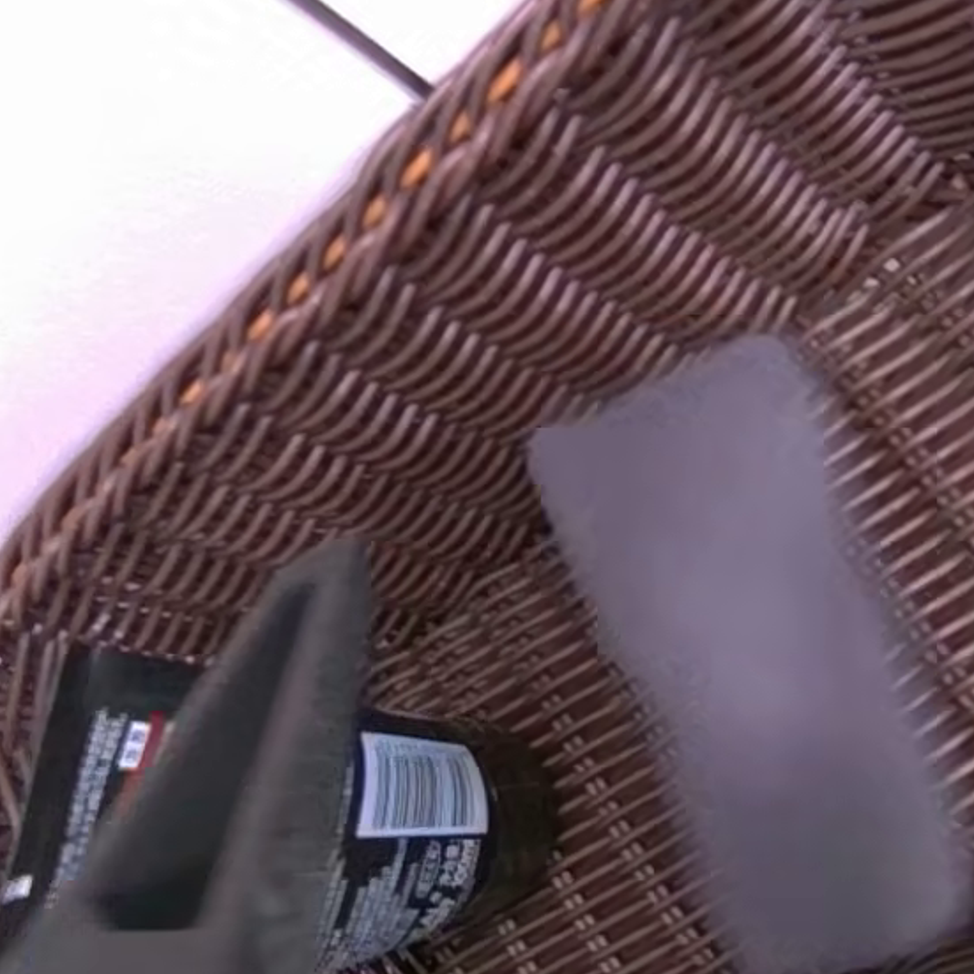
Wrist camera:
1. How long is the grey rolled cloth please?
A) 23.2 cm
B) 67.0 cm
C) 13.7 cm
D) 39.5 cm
C
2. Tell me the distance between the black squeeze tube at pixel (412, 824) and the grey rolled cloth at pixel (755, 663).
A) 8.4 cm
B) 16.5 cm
A
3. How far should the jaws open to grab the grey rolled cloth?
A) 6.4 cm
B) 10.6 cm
A
